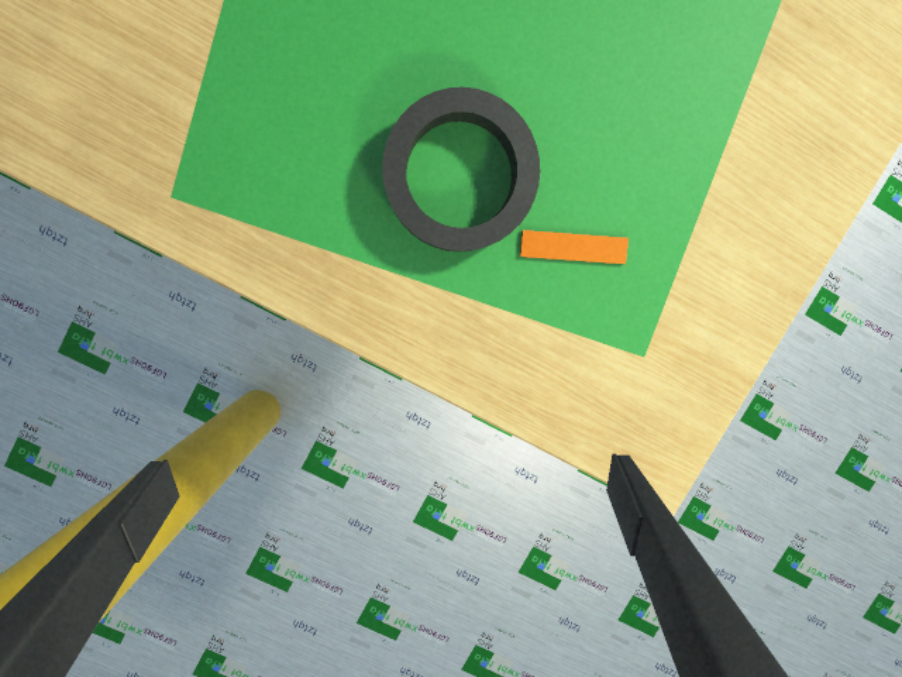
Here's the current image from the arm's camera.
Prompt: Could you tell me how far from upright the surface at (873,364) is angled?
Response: about 90 degrees

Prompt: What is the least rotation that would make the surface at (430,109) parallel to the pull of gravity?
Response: about 89 degrees

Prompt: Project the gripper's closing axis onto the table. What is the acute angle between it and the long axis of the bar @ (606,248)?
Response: about 5 degrees

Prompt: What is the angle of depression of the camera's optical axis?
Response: about 81 degrees

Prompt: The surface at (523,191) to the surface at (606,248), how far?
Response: about 3.2 inches

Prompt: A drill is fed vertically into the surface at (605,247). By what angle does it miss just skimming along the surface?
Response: about 90 degrees

